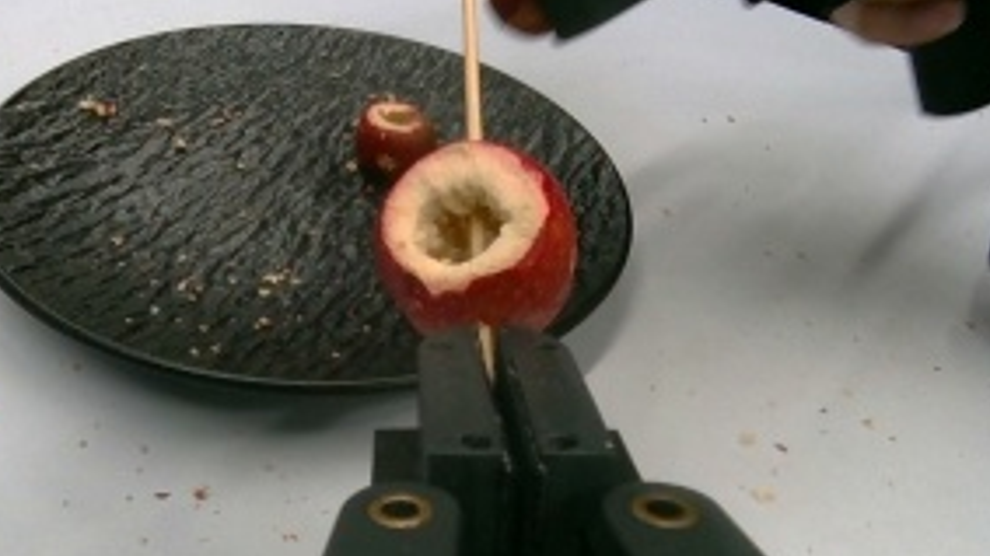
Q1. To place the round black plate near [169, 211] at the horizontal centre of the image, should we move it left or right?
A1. right

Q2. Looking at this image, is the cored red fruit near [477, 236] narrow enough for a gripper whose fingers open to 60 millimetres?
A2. yes

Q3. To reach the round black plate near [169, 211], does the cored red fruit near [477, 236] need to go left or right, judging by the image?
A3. left

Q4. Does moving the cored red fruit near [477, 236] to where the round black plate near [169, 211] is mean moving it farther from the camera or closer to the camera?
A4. farther

